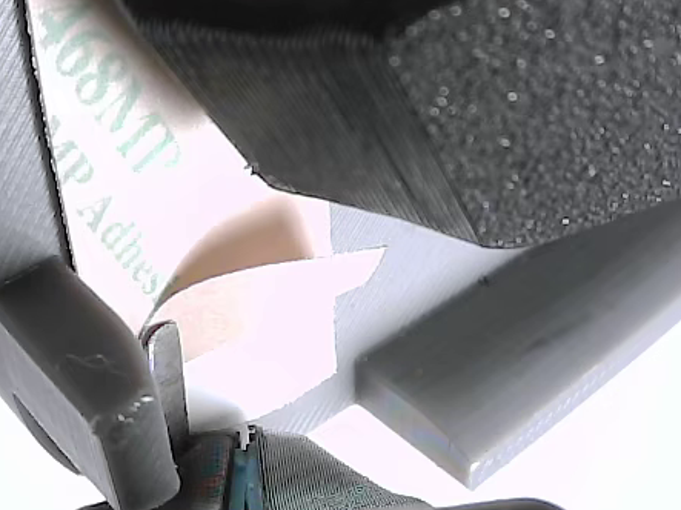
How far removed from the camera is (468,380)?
0.134 meters

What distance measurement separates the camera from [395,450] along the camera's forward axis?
265 mm

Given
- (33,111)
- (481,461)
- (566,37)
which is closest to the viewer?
(566,37)

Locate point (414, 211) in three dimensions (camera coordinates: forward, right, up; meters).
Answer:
(0.082, 0.006, 0.003)

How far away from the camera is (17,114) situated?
0.280 feet

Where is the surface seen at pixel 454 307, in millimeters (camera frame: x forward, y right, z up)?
(143, 15, -7)

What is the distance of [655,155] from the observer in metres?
0.076

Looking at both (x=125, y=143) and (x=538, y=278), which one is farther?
(x=538, y=278)

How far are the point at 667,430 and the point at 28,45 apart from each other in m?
0.373

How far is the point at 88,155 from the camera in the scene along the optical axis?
9.1 cm

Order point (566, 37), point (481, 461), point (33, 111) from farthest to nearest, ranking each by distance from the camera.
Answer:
1. point (481, 461)
2. point (33, 111)
3. point (566, 37)

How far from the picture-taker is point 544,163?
75mm

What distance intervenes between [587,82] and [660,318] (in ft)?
0.287

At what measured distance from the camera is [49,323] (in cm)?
8.7

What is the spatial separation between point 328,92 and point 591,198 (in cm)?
2.3

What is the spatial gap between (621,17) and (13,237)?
5.6 centimetres

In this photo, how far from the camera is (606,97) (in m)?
0.069

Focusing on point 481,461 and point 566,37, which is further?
point 481,461

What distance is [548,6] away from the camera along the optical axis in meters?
0.061

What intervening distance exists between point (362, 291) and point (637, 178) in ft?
0.183

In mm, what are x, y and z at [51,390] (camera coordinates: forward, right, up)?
(83, -24, -11)

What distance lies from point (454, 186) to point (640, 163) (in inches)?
0.58

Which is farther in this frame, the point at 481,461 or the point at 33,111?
the point at 481,461
